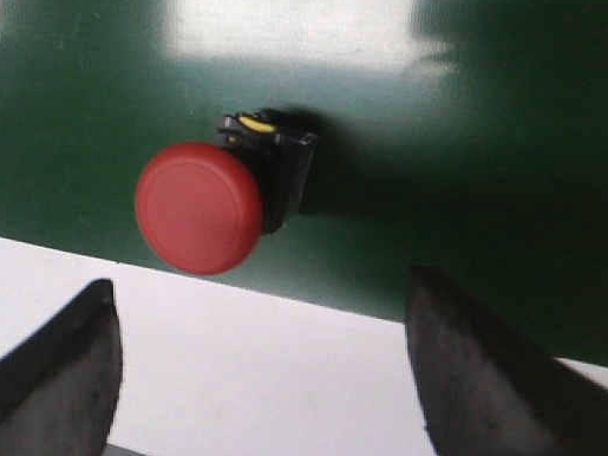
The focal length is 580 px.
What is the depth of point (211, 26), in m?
0.225
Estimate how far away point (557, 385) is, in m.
0.074
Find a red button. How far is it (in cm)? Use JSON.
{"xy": [198, 208], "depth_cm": 17.0}
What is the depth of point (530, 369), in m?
0.078
